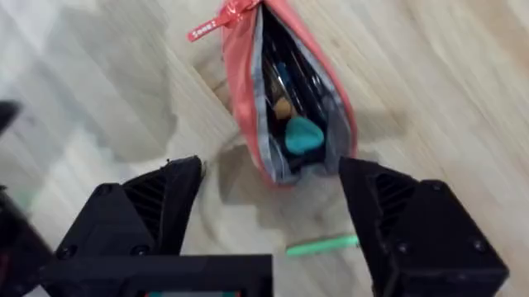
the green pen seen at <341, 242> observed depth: 13.9 inches
